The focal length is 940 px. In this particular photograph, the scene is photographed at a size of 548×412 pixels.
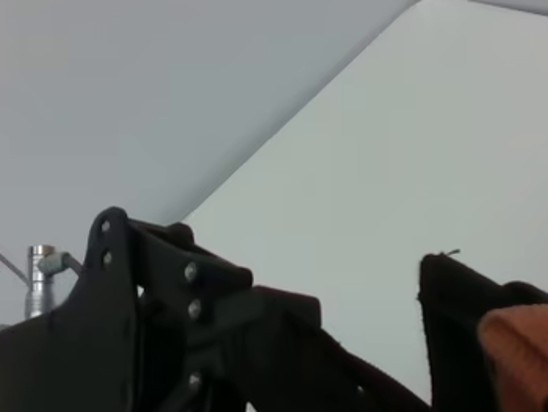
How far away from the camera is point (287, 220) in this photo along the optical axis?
2.247 ft

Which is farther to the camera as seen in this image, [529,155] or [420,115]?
[420,115]

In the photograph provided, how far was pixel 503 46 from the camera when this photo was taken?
682 mm

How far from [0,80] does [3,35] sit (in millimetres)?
32

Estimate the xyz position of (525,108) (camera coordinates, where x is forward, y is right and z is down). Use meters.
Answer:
(0.617, 0.163, -0.063)

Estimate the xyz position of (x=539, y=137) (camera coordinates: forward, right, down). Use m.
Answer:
(0.590, 0.165, -0.043)

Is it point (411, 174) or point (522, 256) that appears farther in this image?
point (411, 174)

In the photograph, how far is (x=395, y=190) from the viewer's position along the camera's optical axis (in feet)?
2.091

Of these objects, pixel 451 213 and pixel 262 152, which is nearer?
pixel 451 213

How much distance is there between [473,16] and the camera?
0.734 m

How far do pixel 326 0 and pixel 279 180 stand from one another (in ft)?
0.545

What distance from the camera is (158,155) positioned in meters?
0.755

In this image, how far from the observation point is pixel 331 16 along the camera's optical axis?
0.794 meters

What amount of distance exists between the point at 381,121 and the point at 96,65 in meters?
0.216

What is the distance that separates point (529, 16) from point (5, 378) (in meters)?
0.533

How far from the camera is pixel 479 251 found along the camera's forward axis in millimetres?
551

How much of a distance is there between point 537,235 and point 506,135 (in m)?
0.099

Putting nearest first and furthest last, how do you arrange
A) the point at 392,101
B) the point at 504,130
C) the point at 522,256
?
the point at 522,256 → the point at 504,130 → the point at 392,101

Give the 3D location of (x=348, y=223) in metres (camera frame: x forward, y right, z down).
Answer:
(0.641, 0.050, 0.012)

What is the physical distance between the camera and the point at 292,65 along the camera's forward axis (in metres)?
0.790

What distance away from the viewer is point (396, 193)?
63.5 cm

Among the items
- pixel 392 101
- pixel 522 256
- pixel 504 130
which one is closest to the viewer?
pixel 522 256

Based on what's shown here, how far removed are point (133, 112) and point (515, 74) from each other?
286mm
